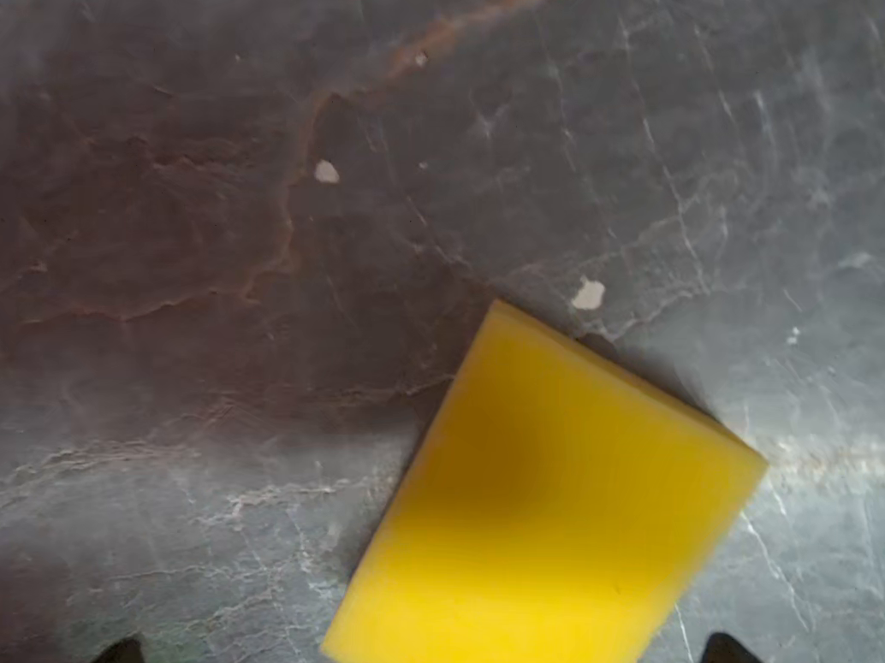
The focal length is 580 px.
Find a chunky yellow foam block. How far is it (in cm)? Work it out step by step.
Pixel: (573, 492)
Opposite edges: (405, 476), (660, 623)
Apparent size = √((660 - 405)² + (623 - 476)²) = 294 px
Actual size ≈ 6.8 cm
Depth = focal length · actual size / apparent size = 580 · 6.8 / 294 = 13.4 cm
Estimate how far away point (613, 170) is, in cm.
15.2
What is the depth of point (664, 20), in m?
0.144
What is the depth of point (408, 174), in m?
0.160
